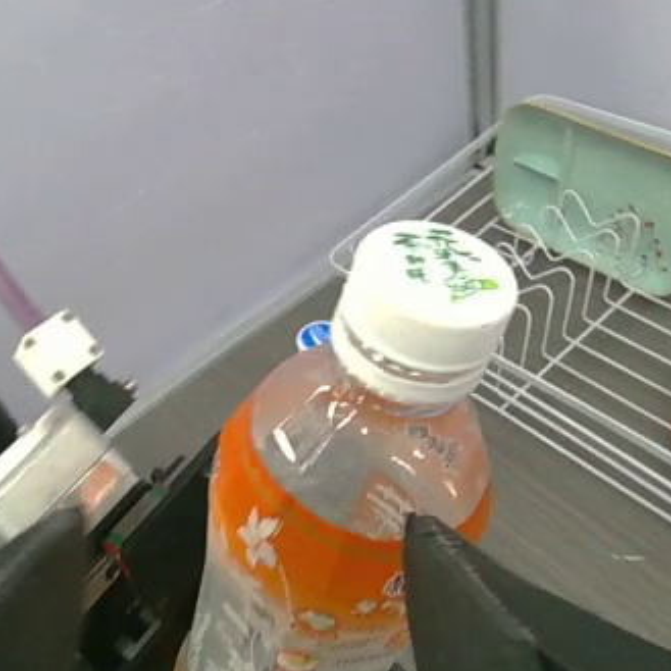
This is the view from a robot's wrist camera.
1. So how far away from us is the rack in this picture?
713 millimetres
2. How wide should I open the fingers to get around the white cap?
28 millimetres
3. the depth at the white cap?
131 millimetres
